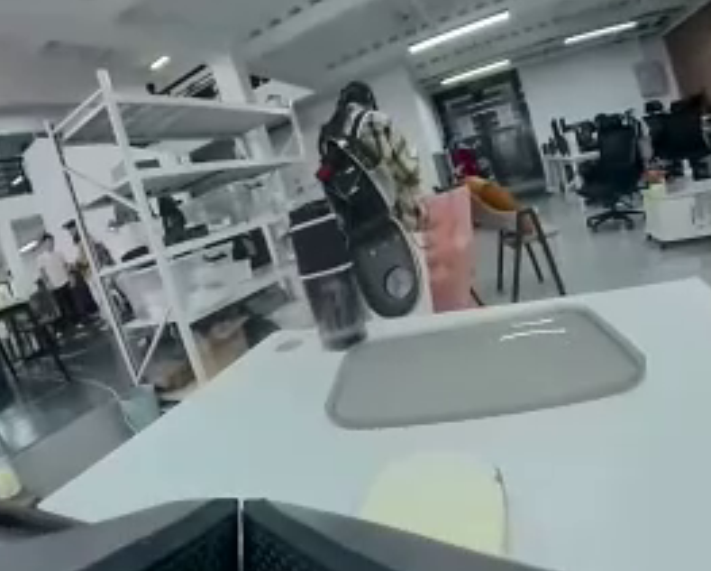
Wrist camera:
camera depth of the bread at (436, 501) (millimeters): 282
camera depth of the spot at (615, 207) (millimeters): 4504
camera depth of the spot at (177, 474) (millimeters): 419
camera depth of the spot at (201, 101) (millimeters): 2427
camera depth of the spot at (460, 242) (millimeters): 2455
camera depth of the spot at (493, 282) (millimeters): 3445
